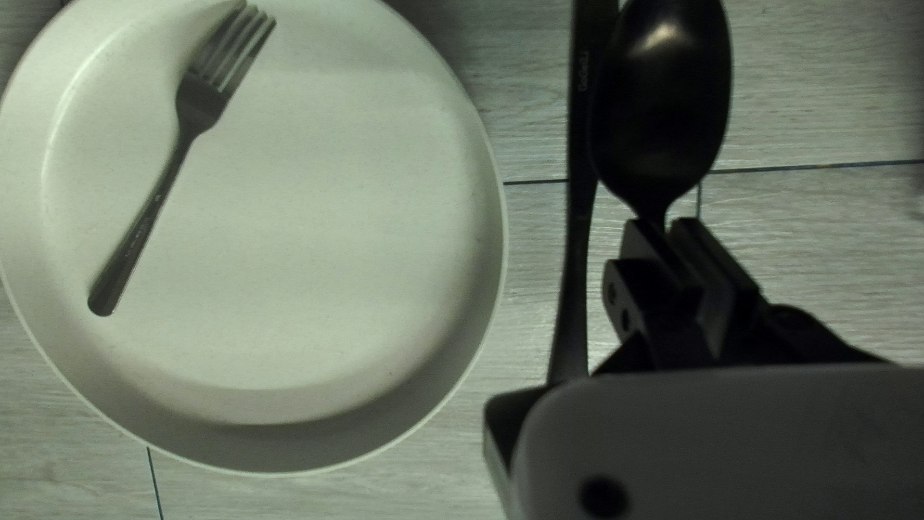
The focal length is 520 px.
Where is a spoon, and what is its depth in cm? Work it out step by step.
Position in the image: (662, 89)
Edges: (591, 105), (727, 118)
Apparent size = sqrt((727 - 591)**2 + (118 - 105)**2) = 137 px
Actual size ~ 3.9 cm
Depth = focal length * actual size / apparent size = 520 * 3.9 / 137 = 14.8 cm
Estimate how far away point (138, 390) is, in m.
0.287
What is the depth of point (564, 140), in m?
0.252
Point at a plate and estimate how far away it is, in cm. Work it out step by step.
Position in the image: (284, 347)
Edges: (253, 65), (253, 473)
Apparent size = 473 - 65 = 408 px
Actual size ~ 21.0 cm
Depth = focal length * actual size / apparent size = 520 * 21.0 / 408 = 26.8 cm
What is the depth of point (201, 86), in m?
0.242
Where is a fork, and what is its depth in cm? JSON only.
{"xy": [226, 55], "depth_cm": 24.2}
